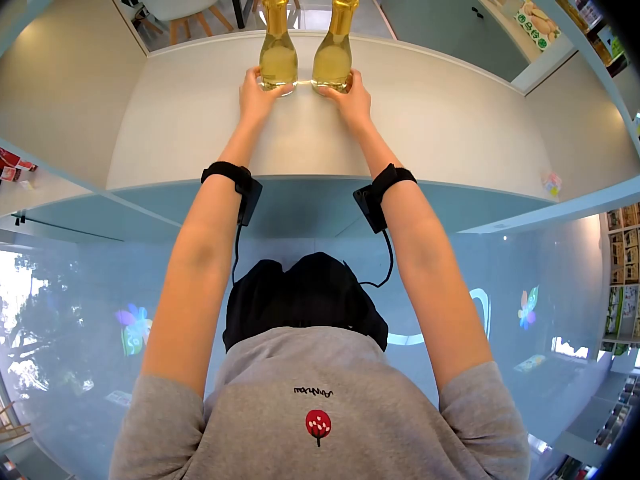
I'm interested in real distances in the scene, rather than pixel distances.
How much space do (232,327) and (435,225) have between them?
1.212 feet

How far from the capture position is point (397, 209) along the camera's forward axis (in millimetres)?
281

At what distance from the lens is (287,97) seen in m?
0.410

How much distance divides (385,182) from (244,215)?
0.647 ft

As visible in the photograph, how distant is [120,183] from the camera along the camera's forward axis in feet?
1.178

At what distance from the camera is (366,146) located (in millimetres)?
335

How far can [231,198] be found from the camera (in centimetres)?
27.4

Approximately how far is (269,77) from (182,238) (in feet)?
1.020

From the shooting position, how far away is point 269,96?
13.40 inches

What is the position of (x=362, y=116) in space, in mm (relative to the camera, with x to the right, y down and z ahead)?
(69, -192, 346)

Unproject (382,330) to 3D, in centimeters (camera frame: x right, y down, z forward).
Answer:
(11.5, 16.3, 41.8)

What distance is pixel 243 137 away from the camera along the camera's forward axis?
30.2cm

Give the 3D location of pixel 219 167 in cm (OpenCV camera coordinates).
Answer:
(-12.3, -9.0, 27.6)

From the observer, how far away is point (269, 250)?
46.50 inches

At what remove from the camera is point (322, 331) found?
1.087ft
